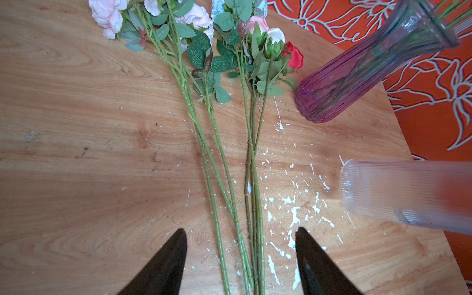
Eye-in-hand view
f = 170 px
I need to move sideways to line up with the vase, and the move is 22.9 centimeters to the right.
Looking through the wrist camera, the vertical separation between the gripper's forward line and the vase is 10.9 centimeters up.
